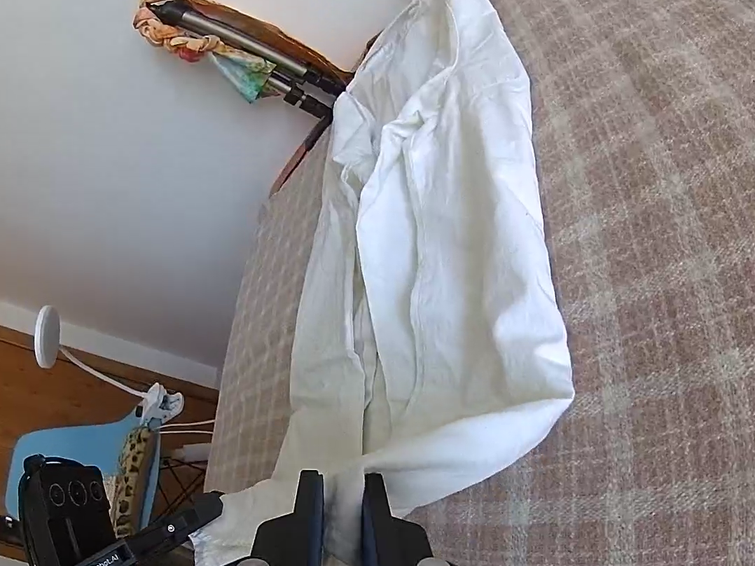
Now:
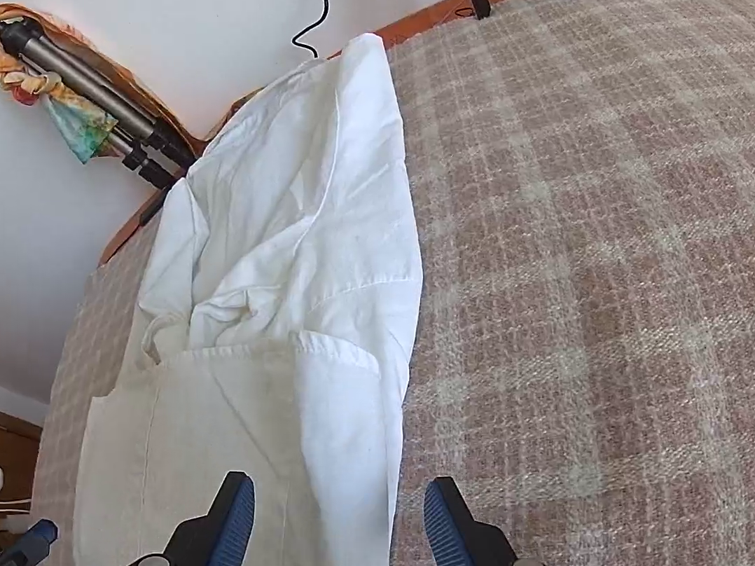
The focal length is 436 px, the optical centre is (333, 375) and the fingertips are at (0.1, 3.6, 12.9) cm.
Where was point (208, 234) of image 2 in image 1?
[375, 119]
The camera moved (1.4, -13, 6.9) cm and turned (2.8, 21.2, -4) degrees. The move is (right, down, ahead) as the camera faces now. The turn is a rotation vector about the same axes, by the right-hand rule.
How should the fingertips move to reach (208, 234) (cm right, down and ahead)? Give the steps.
Match in image 1: (375, 119)
Lens distortion: too large to triangulate
Estimated depth ≈ 30.0 cm
Right of the camera ≈ -9.2 cm
Down from the camera ≈ -10.4 cm
From the fingertips = (right, down, depth) − fingertips = (-9.2, -10.4, 30.0) − (0.1, 3.6, 12.9) = (-9.3, -14.0, 17.1) cm
Is that point where the fingertips would close? no
